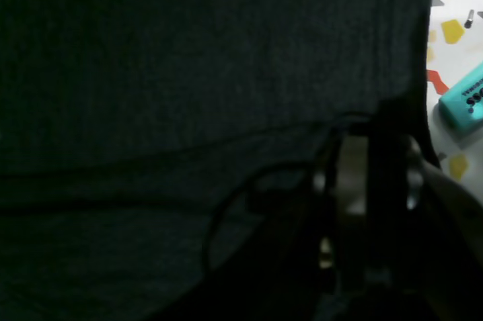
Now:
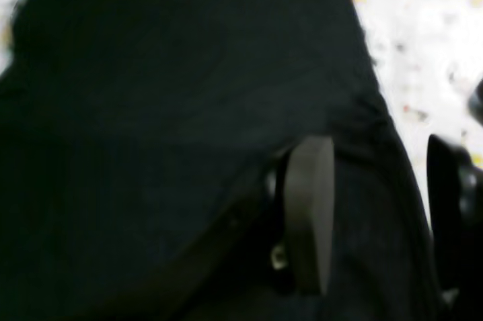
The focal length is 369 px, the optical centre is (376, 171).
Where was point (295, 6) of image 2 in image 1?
out of view
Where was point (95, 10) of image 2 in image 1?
out of view
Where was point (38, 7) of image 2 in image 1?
out of view
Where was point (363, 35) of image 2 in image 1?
out of view
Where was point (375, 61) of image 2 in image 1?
out of view
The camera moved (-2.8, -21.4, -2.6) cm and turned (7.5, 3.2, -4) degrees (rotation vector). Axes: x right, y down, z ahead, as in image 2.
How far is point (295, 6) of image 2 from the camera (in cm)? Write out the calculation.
Match in image 1: out of view, so can't triangulate
Estimated depth ≈ 23.0 cm
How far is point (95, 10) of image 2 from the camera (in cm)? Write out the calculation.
Match in image 1: out of view, so can't triangulate
Estimated depth ≈ 21.7 cm
